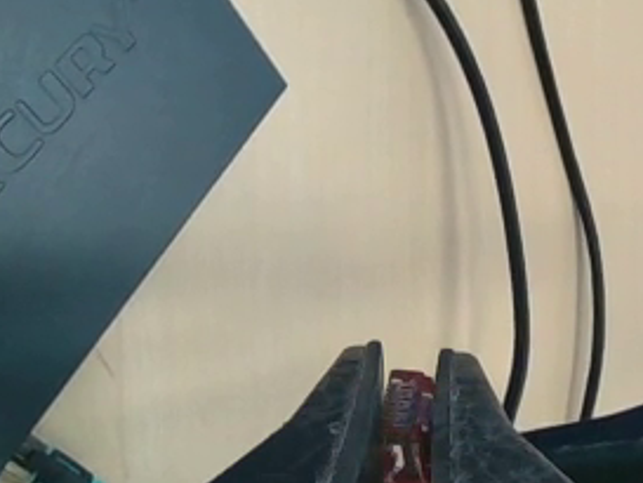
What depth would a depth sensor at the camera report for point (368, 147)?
Roughly 0.355 m from the viewpoint.
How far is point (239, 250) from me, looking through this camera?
Roughly 0.309 m from the viewpoint.
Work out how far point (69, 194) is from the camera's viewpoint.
0.237 m from the camera.
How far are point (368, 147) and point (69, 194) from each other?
I get 0.145 m.
